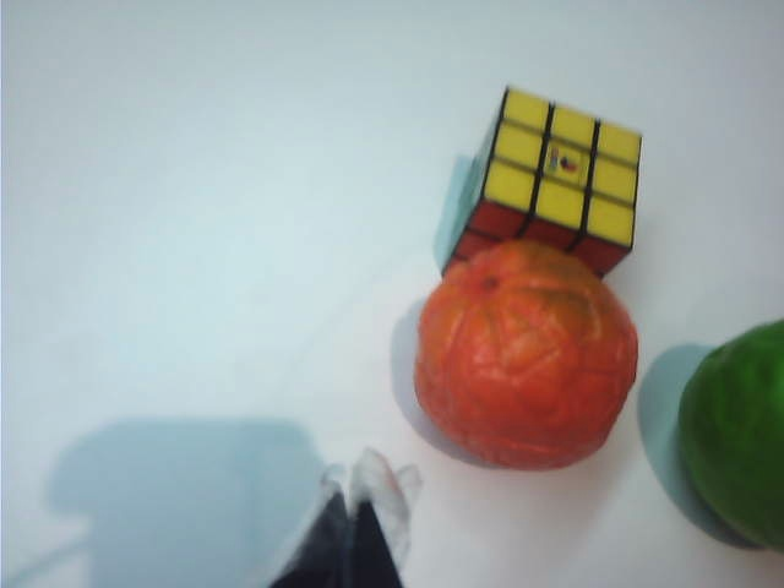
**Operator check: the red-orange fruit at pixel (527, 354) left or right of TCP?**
Right

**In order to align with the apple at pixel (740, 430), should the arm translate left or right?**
Right

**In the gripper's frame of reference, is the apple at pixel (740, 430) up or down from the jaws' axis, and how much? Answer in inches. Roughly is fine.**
Down by 2 inches

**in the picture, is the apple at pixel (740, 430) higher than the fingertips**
Yes

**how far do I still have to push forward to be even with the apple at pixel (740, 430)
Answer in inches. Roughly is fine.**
Approx. 3 inches

